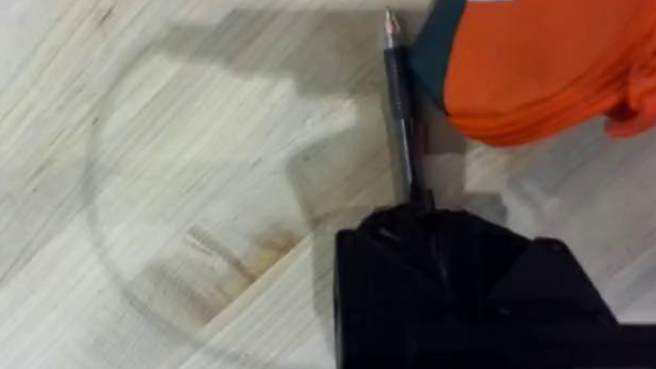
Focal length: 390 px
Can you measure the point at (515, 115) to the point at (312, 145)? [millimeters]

98 mm

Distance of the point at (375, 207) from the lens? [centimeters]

21.0 cm

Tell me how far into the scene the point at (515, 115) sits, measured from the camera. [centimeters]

13.9 cm

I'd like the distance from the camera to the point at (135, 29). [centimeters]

18.9 cm

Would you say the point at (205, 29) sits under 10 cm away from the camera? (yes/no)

no

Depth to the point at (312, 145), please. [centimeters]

20.2 cm

